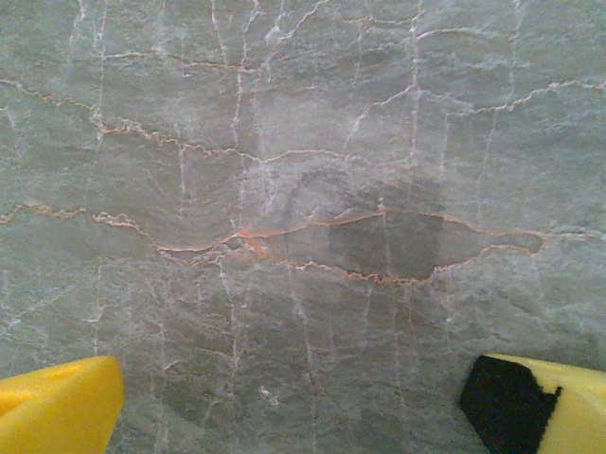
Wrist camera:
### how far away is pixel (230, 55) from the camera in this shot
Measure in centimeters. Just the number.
10.1

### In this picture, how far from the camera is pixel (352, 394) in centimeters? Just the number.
9.4

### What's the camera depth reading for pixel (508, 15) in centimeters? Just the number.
8.7

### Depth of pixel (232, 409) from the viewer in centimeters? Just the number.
10.0

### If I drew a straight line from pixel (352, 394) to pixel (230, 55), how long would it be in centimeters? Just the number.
9.5

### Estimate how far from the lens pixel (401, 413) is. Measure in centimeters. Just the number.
9.1

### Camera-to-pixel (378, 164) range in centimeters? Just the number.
9.3

